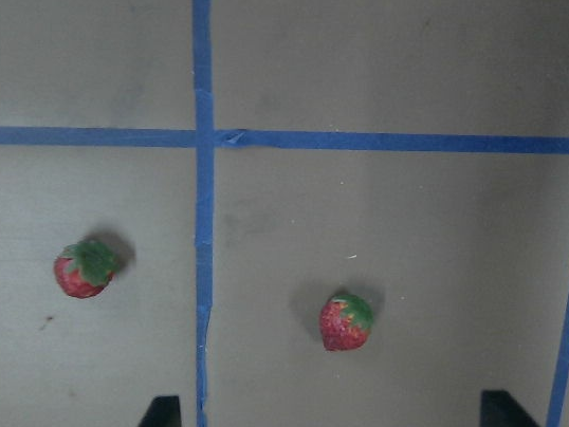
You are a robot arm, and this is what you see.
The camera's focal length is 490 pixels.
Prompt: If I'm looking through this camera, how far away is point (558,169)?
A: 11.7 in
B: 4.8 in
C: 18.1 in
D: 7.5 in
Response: A

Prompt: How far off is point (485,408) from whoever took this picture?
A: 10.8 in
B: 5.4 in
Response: B

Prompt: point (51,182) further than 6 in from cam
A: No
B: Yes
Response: B

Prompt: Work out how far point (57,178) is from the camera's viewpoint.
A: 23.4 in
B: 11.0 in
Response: B

